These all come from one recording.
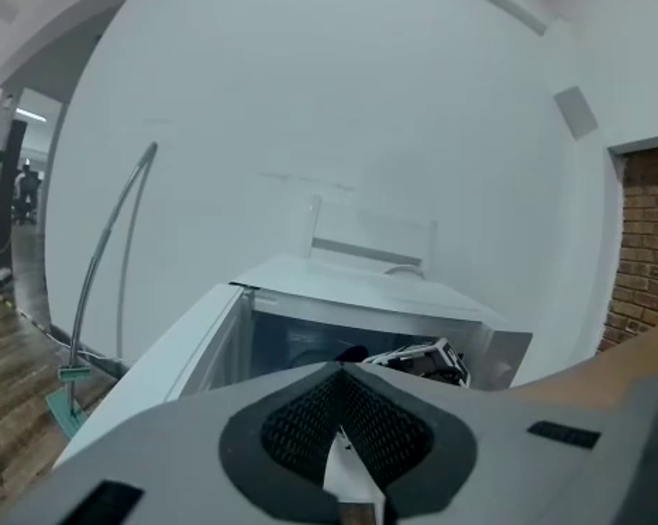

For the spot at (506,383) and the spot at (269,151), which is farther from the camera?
The spot at (269,151)
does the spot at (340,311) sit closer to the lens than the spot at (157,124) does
Yes
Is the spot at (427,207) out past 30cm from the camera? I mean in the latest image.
Yes
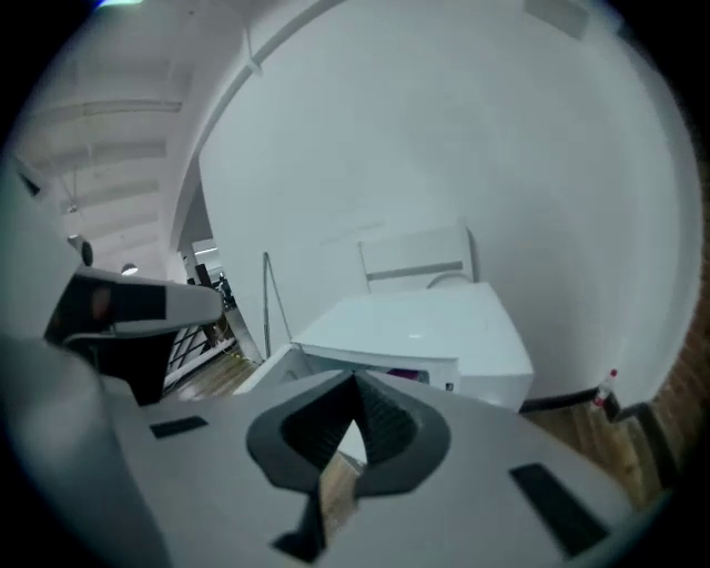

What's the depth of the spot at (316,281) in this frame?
73.2cm
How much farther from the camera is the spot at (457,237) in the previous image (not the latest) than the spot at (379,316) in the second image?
21.0cm
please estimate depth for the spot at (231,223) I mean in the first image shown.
57.4cm
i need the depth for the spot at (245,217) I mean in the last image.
84.4cm
